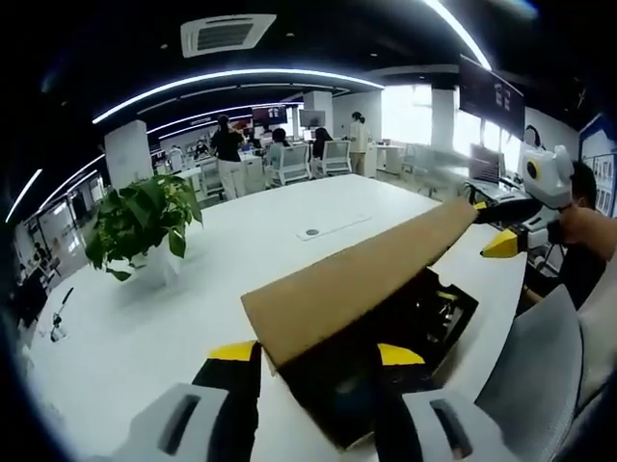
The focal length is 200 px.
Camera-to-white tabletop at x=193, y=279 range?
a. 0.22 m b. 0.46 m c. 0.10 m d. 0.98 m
b

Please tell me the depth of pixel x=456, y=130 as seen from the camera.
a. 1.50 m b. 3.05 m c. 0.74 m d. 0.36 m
b

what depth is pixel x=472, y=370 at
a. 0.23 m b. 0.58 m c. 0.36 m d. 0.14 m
a

